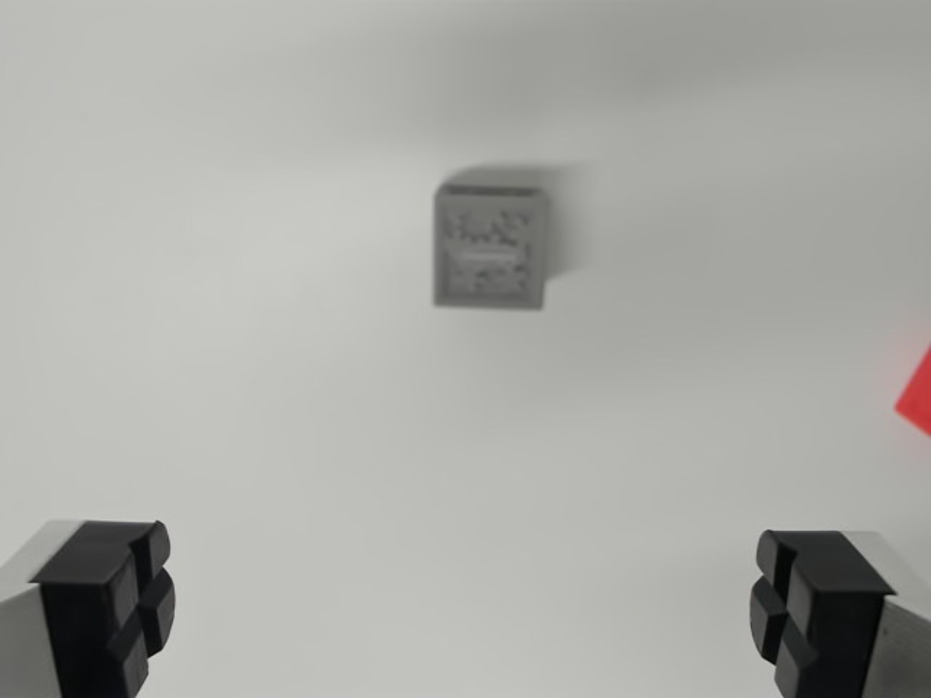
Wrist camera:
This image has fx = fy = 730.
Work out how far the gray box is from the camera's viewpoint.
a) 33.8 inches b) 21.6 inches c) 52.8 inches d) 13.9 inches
d
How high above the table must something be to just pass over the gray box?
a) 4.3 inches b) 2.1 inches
b
